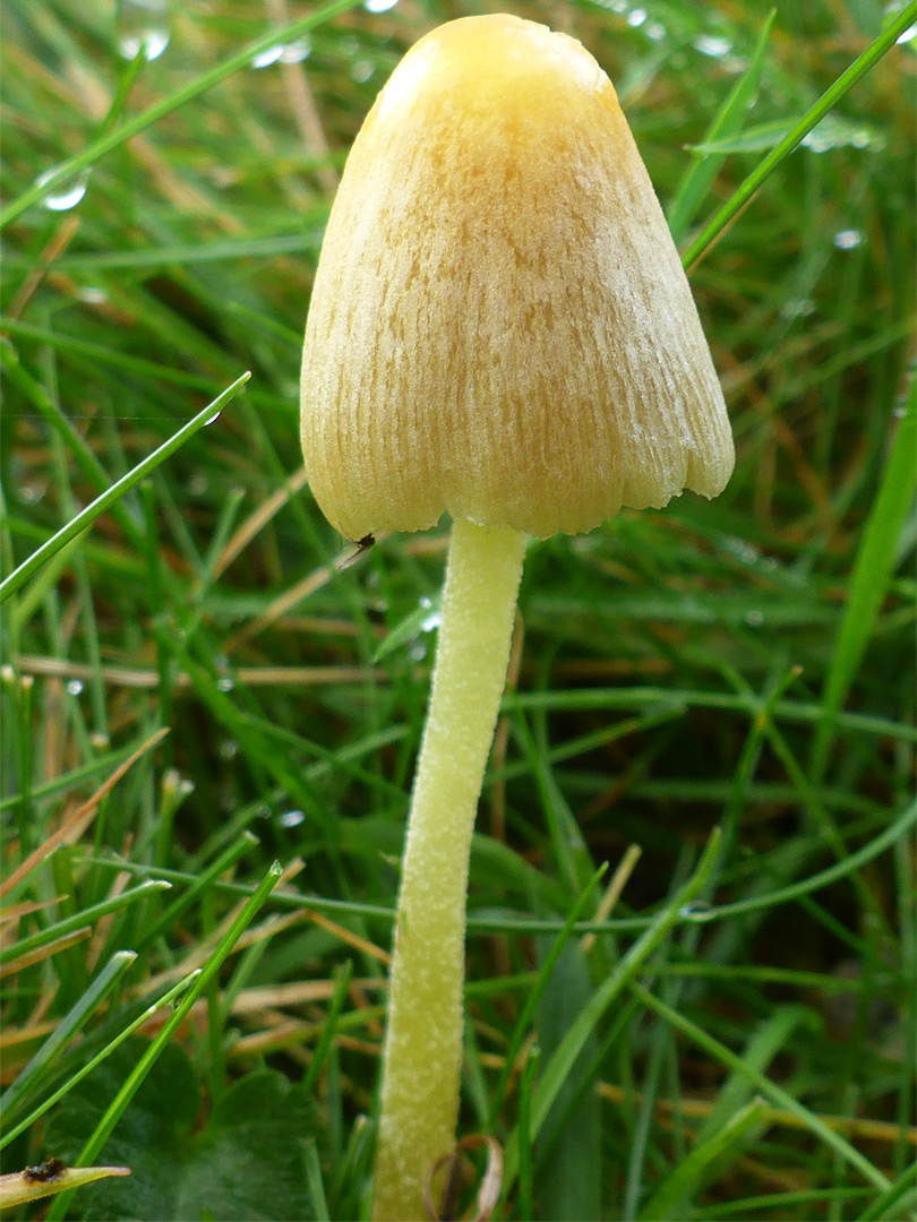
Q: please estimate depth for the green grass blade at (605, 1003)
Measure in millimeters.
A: around 100 millimeters
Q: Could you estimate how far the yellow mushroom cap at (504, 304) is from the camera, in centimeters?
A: around 8.0 centimeters
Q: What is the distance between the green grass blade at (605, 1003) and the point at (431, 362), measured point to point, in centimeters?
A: around 4.1 centimeters
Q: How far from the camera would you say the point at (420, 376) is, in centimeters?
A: around 8.1 centimeters
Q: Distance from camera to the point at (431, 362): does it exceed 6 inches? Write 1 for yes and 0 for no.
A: 0
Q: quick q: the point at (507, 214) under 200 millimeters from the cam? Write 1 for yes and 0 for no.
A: 1
